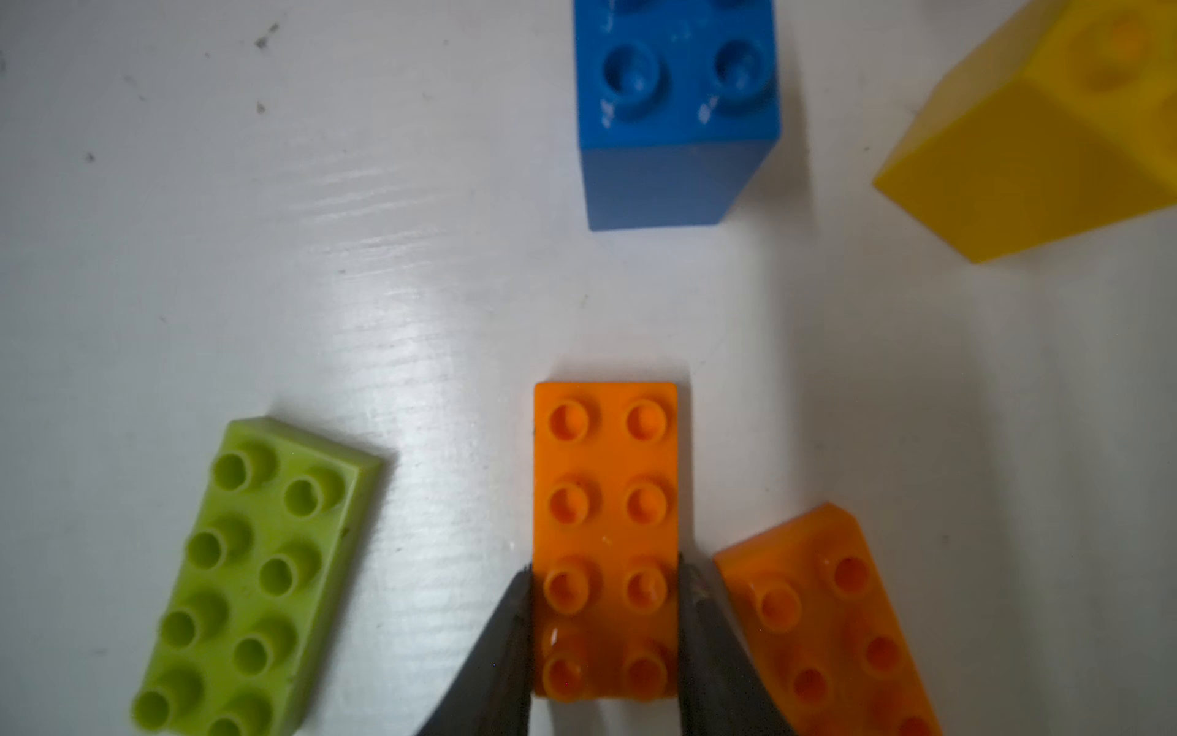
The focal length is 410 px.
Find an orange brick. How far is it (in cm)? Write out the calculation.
Position in the image: (607, 427)
Edges: (534, 541), (677, 542)
Size in the image = √((677 - 534)² + (542 - 541)²) = 143 px
True size ≈ 3.1 cm
Depth = focal length · true size / size in the image = 410 · 3.1 / 143 = 8.9 cm
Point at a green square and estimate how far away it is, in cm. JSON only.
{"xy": [271, 543], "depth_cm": 9.3}
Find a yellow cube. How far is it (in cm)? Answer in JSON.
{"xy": [1036, 151], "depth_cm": 7.2}
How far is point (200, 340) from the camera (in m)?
0.10
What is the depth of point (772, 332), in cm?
10.3
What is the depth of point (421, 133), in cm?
10.2
